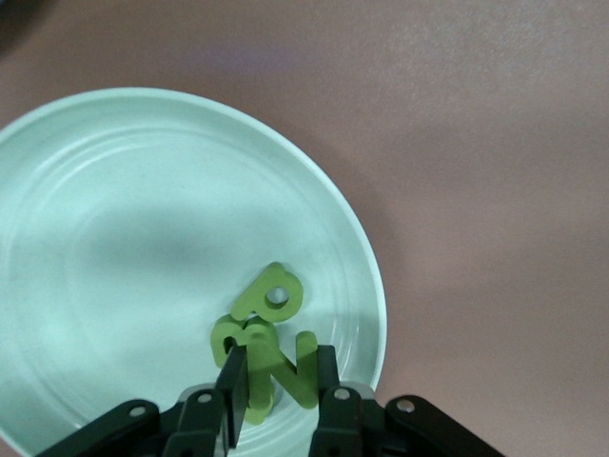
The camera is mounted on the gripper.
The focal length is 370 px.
Operator: The green letter seen at <285, 372> vs the surface at <566, 349>: is the first one nearer the camera? Write 1 for yes and 0 for no.
Robot: 1
Operator: distance camera the surface at <110, 310>
Robot: ~186 mm
Operator: Would the green plate seen at <114, 190> be more than 100 mm from the camera in this shot? Write 1 for yes and 0 for no.
Robot: 1
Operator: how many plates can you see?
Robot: there's just one plate.
Operator: Next, the distance between the green letter seen at <285, 372> and the green plate seen at <114, 190>.
Robot: ~113 mm
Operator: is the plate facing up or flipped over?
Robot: facing up
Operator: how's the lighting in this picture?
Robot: it's fairly dim, with soft shadows on the surface.
